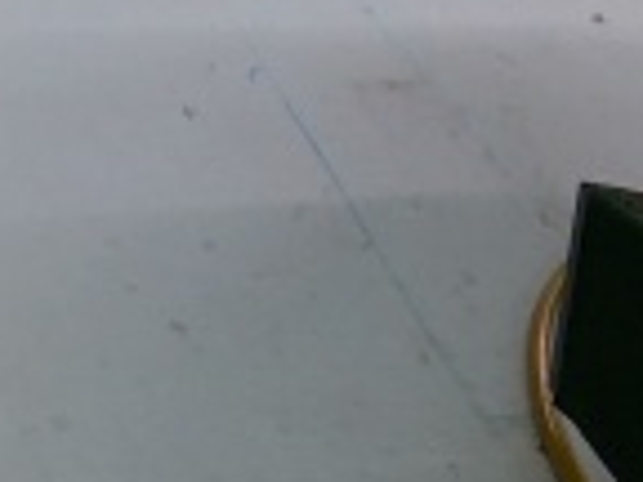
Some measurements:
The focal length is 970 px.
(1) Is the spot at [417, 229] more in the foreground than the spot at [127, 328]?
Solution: Nope.
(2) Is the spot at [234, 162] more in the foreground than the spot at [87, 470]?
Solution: Nope.
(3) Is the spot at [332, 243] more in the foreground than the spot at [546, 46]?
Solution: Yep.
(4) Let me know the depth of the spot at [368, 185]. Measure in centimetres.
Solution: 29.4
